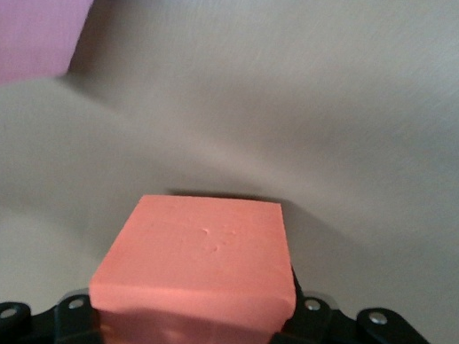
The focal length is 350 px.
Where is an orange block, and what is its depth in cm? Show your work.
Position in the image: (192, 284)
Endpoints: (93, 277), (292, 277)
Size in the image = 292 - 93 = 199 px
Actual size ≈ 6.2 cm
Depth = focal length × actual size / size in the image = 350 × 6.2 / 199 = 10.9 cm
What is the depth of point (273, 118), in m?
0.154
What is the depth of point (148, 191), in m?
0.177
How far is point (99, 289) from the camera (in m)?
0.103
